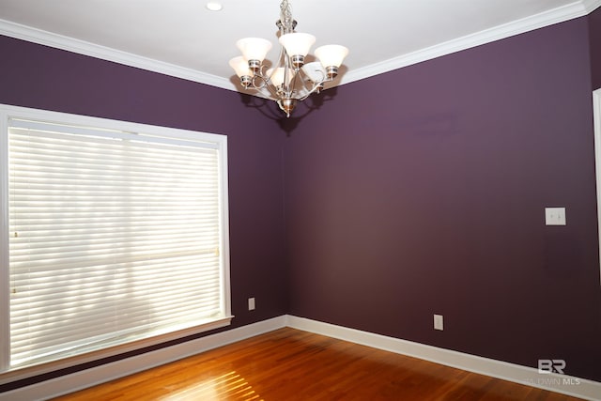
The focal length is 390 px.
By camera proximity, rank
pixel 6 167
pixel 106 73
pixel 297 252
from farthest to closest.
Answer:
pixel 297 252 → pixel 106 73 → pixel 6 167

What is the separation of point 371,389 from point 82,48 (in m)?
3.49

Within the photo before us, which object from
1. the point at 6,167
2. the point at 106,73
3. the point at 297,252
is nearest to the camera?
the point at 6,167

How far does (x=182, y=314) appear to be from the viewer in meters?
3.75

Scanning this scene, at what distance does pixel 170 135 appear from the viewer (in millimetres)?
3693

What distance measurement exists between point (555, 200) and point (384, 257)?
1508mm

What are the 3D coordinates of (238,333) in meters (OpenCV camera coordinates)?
(-0.66, 1.41, 4.15)

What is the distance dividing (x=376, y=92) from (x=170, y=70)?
1.99 m

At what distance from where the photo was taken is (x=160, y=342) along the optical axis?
354 centimetres

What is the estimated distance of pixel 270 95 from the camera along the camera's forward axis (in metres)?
4.45

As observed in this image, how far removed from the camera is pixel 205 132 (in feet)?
13.0

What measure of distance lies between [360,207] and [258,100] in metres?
1.70

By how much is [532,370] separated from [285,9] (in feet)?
10.0

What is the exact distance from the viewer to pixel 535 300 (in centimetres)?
291

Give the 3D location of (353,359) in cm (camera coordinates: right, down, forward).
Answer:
(48, 143, 355)

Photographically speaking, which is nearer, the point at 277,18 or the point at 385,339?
the point at 277,18

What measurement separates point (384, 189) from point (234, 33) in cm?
193

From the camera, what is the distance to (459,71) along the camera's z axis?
10.9 feet

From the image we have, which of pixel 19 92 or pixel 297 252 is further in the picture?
pixel 297 252

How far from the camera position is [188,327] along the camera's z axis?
369cm

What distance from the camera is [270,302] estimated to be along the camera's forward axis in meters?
4.50

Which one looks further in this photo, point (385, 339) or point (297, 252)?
point (297, 252)

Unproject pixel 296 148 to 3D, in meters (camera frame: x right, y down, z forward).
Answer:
(-0.05, -0.60, 4.60)
